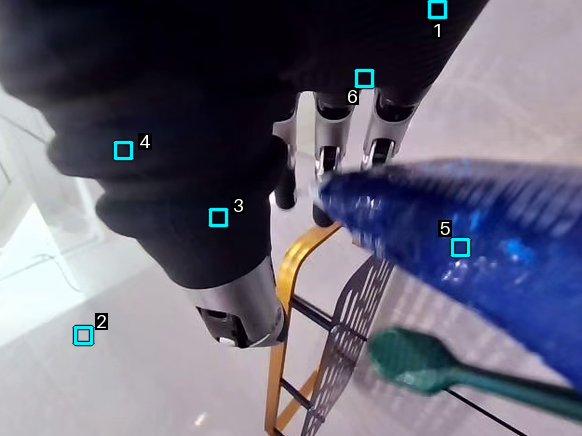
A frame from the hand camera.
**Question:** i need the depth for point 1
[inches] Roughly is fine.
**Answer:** The camera depth at point 1 is 2 inches.

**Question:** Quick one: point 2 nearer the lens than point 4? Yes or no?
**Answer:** No.

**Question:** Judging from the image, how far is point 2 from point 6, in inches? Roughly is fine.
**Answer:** Measured point to point, point 2 and point 6 are 41 inches apart.

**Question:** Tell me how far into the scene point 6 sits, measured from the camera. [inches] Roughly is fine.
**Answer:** The distance from the camera to point 6 is 3 inches.

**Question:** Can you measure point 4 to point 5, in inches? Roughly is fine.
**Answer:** Measured in 3D, the distance from point 4 to point 5 is 3 inches.

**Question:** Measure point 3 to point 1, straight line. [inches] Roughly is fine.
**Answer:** The estimated distance from point 1 to point 3 is 2 inches.

